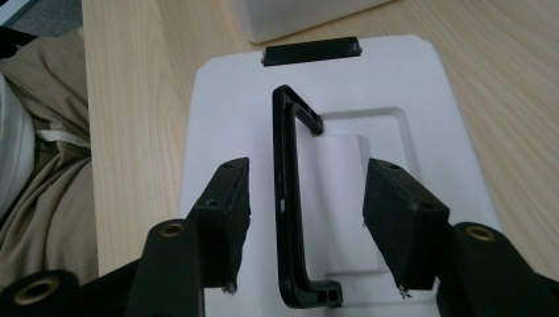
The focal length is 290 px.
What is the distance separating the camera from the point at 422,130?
171mm

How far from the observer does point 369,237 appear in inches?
5.96

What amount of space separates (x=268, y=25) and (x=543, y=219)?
0.228 m

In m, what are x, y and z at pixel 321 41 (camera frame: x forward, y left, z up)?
(0.205, -0.030, 0.084)

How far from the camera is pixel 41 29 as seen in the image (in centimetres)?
127.1

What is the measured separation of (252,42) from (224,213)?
0.217 metres

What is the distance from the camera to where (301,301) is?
0.363ft

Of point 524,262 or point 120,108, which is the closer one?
point 524,262

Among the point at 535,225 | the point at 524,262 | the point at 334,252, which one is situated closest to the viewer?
the point at 524,262

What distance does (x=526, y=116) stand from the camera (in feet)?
0.653

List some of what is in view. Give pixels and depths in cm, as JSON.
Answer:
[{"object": "black latch", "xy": [310, 50], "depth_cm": 20.3}]

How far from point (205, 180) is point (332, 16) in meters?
0.172

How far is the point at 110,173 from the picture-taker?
0.216 m

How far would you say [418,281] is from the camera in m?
0.073

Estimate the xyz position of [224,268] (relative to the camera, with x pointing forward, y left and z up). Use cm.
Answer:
(7.6, 1.4, -2.9)

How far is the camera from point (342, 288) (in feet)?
0.472

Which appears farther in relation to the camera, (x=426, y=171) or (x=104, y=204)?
(x=104, y=204)

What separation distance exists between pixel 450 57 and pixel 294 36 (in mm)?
128
